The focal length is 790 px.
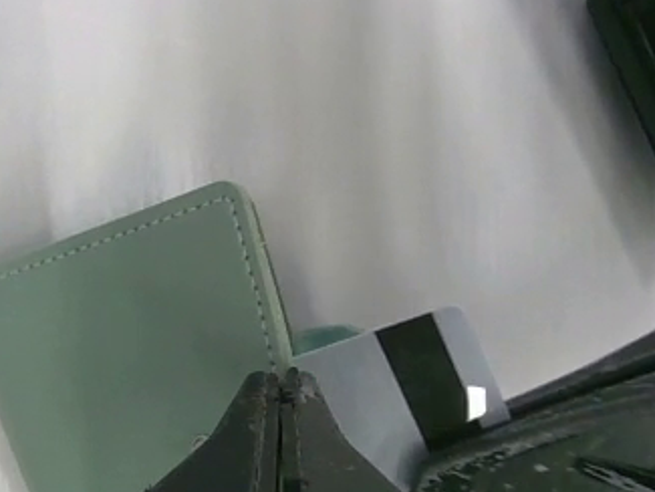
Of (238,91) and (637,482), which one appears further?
(238,91)

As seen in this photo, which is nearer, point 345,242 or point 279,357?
point 279,357

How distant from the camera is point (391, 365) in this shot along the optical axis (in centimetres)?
16.2

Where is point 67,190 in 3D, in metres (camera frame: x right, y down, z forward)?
(-0.064, -0.014, 0.192)

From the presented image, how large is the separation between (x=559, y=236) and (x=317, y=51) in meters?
0.11

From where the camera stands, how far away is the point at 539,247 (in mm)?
273

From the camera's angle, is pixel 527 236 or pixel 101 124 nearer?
pixel 101 124

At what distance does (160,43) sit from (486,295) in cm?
13.0

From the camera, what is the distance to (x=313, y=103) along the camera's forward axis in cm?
22.8

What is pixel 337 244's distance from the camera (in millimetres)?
232

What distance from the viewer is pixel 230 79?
215 mm

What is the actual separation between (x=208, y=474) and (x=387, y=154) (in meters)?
0.16

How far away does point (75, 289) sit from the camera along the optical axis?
16.2 centimetres

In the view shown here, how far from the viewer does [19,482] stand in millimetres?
184

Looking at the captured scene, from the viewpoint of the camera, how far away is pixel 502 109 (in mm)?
265

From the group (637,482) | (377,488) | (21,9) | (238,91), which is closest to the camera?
(377,488)

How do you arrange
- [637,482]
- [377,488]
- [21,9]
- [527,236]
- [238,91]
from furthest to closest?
[527,236] > [238,91] > [21,9] > [637,482] > [377,488]

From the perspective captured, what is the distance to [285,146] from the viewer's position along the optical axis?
0.733 ft

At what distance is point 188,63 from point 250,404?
0.382 ft

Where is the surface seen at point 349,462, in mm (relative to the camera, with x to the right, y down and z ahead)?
(3, 27, 97)

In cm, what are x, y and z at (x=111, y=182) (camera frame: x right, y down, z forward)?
(-5.5, -1.6, 19.8)

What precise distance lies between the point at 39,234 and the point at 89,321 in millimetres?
38

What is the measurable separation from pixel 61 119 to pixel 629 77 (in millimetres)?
180
